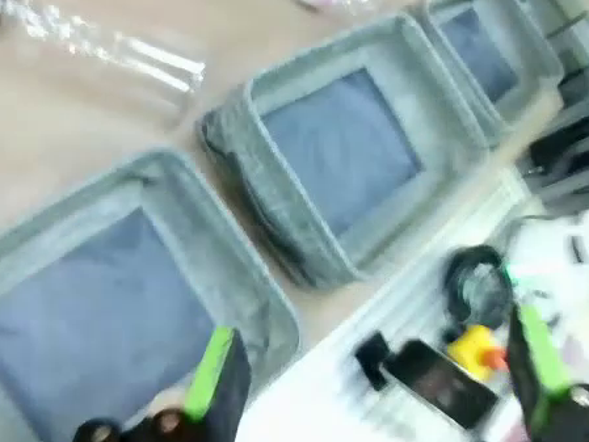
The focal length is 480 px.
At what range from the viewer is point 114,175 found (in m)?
0.372

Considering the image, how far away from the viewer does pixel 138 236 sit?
42.6 centimetres

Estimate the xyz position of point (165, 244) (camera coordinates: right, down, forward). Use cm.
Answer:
(-12.1, 2.3, 43.6)

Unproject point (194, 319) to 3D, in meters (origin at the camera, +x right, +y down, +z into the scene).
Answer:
(-0.094, 0.093, 0.436)

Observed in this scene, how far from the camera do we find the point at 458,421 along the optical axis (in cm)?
54.2

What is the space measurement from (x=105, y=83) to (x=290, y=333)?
0.307 m

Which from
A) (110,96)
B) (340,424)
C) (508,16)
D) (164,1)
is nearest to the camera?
(110,96)

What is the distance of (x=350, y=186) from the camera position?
1.785ft

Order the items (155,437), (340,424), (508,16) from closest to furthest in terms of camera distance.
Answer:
(155,437)
(340,424)
(508,16)

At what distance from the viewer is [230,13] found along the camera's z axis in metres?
0.533

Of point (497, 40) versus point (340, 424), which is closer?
point (340, 424)

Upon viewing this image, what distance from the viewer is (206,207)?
1.324 ft

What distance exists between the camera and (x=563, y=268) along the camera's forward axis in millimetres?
755

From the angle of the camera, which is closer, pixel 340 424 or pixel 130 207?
pixel 130 207

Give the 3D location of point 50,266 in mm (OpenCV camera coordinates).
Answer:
(-215, 42, 382)

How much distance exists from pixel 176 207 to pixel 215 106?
5.18 inches

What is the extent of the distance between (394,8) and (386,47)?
14.7cm

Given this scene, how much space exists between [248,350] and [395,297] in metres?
0.351

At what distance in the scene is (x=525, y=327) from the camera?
0.386 ft

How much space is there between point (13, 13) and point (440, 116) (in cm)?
52.2

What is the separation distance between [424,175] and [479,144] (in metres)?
0.081

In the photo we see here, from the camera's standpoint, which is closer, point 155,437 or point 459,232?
point 155,437

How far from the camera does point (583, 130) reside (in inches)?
75.42
